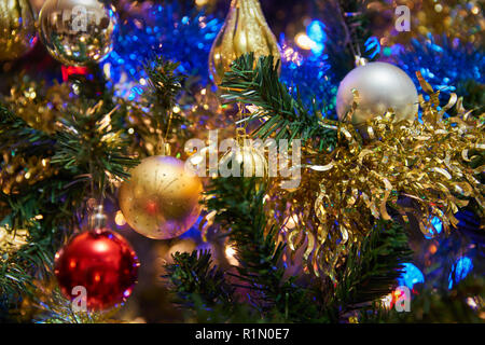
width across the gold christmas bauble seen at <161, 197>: 2.4 in
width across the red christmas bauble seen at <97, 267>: 2.4 in
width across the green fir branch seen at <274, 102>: 1.6 in
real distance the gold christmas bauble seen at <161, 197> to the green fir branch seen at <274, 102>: 4.4 in
